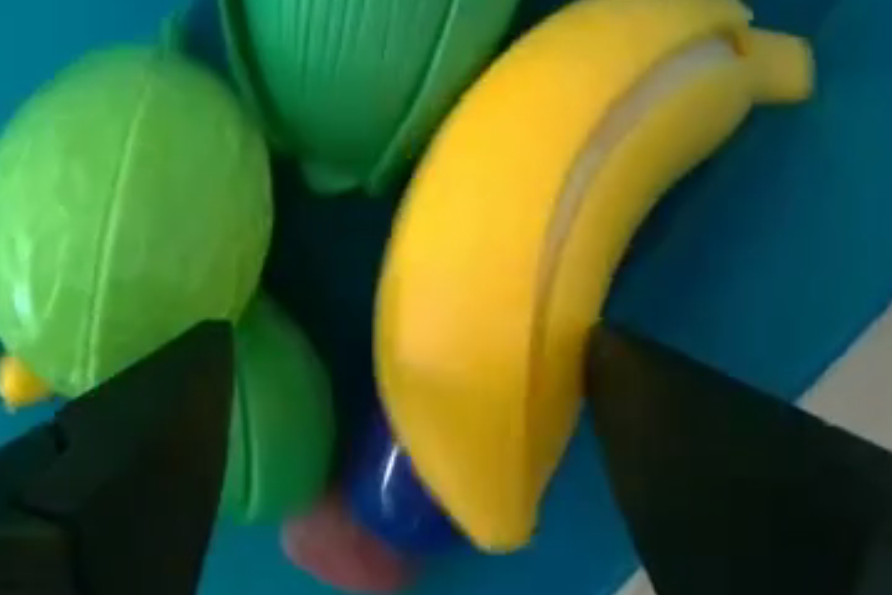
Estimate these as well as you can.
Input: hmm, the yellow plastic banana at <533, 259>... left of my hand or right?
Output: Right
